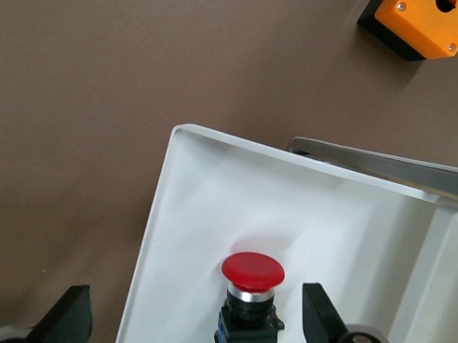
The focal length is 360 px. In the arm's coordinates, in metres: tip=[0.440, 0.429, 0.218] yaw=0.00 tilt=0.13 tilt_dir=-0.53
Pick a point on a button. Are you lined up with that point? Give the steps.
Button: at (252, 309)
Spot straight below the gripper: (189, 234)
Offset right in the image ≈ 0.034 m
Offset up in the image ≈ -0.038 m
Image right, in the arm's axes = (cos(yaw), sin(yaw)) = (cos(0.00), sin(0.00)) = (1.000, 0.000)
Image up, in the arm's axes = (-sin(yaw), cos(yaw)) = (0.000, 1.000)
Move = offset right × image right + offset up × image up = 0.034 × (1.000, 0.000) + (-0.038) × (0.000, 1.000) = (0.034, -0.038) m
New position = tip + move = (0.440, 0.429) + (0.034, -0.038) = (0.474, 0.391) m
Distance to move = √(0.034² + (-0.038)²) = 0.051 m
Lined up (within 0.02 m)? 0.051 ≥ 0.02, so no
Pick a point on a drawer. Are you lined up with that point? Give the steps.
Drawer: at (191, 215)
Spot straight below the gripper: (189, 234)
Offset right in the image ≈ 0.001 m
Offset up in the image ≈ 0.013 m
Image right, in the arm's axes = (cos(yaw), sin(yaw)) = (cos(0.00), sin(0.00)) = (1.000, 0.000)
Image up, in the arm's axes = (-sin(yaw), cos(yaw)) = (0.000, 1.000)
Move = offset right × image right + offset up × image up = 0.001 × (1.000, 0.000) + 0.013 × (0.000, 1.000) = (0.001, 0.013) m
New position = tip + move = (0.440, 0.429) + (0.001, 0.013) = (0.441, 0.442) m
Distance to move = √(0.001² + 0.013²) = 0.013 m
Lined up (within 0.02 m)? 0.013 < 0.02, so yes
